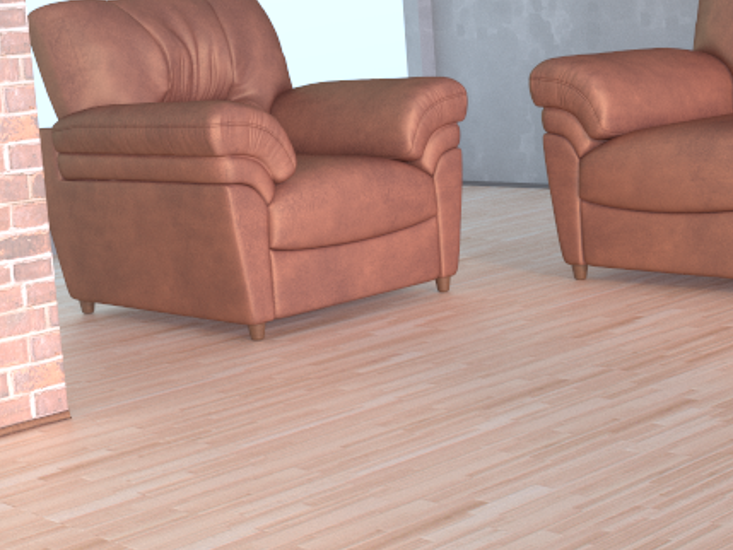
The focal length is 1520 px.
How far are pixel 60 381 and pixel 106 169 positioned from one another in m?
1.01

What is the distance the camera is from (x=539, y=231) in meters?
5.46

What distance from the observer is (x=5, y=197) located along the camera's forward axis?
3.14 metres

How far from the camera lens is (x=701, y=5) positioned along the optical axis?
4828 millimetres

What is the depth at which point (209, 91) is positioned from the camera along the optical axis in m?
4.57

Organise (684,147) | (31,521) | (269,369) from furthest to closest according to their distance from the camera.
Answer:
(684,147), (269,369), (31,521)

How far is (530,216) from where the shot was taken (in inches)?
231

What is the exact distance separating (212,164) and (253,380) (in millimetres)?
609

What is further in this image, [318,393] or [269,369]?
[269,369]

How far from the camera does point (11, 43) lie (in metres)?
3.12

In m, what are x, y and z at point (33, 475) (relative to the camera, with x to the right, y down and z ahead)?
(-0.62, 0.38, 2.88)

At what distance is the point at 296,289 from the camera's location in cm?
398

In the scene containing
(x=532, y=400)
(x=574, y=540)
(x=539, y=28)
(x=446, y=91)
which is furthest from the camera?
(x=539, y=28)

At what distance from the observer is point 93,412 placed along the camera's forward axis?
3325 mm

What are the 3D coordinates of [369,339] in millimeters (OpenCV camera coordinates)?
(9, 162, 3856)

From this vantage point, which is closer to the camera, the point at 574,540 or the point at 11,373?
the point at 574,540

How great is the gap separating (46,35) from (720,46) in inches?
81.2

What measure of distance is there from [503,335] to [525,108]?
313cm

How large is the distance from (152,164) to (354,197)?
0.54 m

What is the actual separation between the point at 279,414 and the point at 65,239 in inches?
57.2

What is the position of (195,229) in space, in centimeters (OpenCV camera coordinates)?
(-44, -12, 393)

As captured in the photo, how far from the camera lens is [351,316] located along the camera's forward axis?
4158mm

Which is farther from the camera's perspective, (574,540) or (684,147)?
(684,147)
